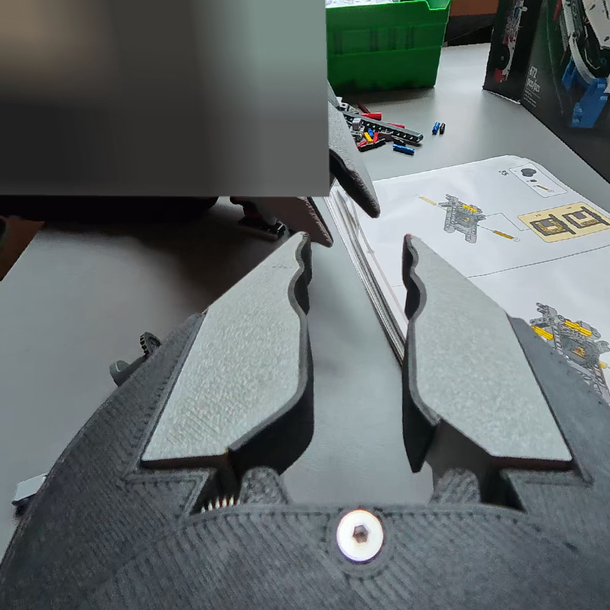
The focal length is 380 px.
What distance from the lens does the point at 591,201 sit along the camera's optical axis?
27.5cm

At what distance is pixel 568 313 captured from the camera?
201 millimetres

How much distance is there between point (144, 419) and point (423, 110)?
0.480 metres

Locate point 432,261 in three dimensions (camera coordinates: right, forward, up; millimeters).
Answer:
(39, 112, 14)

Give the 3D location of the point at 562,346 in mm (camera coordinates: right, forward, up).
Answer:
(136, 187, -22)

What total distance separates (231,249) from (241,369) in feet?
0.741

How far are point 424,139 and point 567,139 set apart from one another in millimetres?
143

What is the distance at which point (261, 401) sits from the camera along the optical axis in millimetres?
76

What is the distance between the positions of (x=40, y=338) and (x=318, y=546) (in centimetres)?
26.4

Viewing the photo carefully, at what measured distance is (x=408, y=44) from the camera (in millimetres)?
446

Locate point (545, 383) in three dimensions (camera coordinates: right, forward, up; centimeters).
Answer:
(4.8, 7.2, -1.6)

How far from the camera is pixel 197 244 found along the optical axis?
30.7cm

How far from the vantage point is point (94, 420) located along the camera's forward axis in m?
0.077

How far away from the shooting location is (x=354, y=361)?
212 millimetres

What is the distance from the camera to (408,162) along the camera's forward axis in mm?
354

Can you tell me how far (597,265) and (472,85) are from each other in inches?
15.20

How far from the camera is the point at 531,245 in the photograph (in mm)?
247
